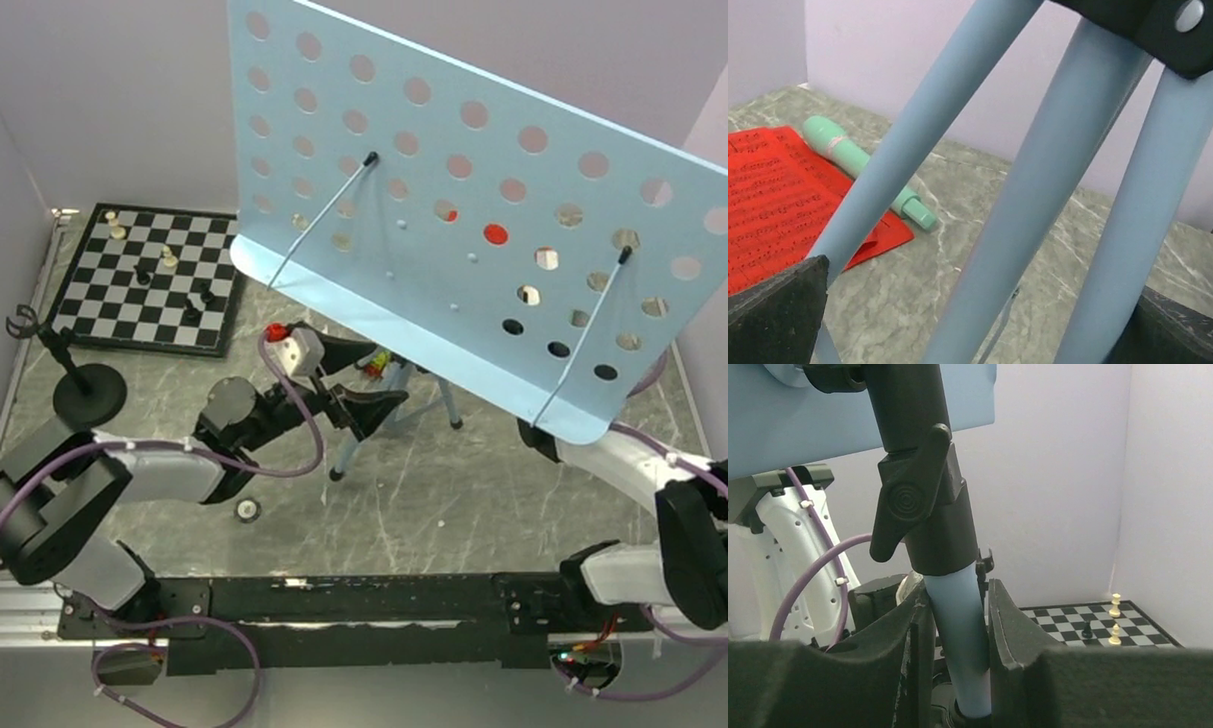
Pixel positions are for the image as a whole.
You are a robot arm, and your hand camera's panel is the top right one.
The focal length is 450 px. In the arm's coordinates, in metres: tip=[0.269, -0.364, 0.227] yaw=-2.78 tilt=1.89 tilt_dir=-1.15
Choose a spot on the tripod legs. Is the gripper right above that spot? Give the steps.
Tripod legs: at (1024, 235)
Where the gripper would land: (956, 269)
Offset right in the image ≈ 0.015 m
Offset up in the image ≈ -0.021 m (measured parallel to the ground, though from here the point appears above the landing spot)
Image right, in the arm's axes = (cos(yaw), sin(yaw)) = (cos(-2.78), sin(-2.78)) = (-0.935, -0.354)
Image up, in the arm's axes = (-sin(yaw), cos(yaw)) = (0.354, -0.935)
Move = offset right × image right + offset up × image up = 0.015 × (-0.935, -0.354) + (-0.021) × (0.354, -0.935) = (-0.021, 0.014) m
Goal = tip + move = (0.269, -0.364) + (-0.021, 0.014) = (0.248, -0.350) m
Length of the move = √((-0.021)² + 0.014²) = 0.025 m
Lined up (within 0.02 m)? 0.025 ≥ 0.02, so no
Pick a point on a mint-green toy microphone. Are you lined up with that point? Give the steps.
Mint-green toy microphone: at (845, 152)
Where the gripper would land: (956, 269)
Offset right in the image ≈ -0.133 m
Offset up in the image ≈ 0.384 m
Image right, in the arm's axes = (cos(yaw), sin(yaw)) = (cos(-2.78), sin(-2.78)) = (-0.935, -0.354)
Image up, in the arm's axes = (-sin(yaw), cos(yaw)) = (0.354, -0.935)
Move = offset right × image right + offset up × image up = -0.133 × (-0.935, -0.354) + 0.384 × (0.354, -0.935) = (0.260, -0.312) m
Goal = tip + move = (0.269, -0.364) + (0.260, -0.312) = (0.529, -0.676) m
Length of the move = √(0.260² + (-0.312)²) = 0.406 m
Lined up (within 0.02 m)? 0.406 ≥ 0.02, so no
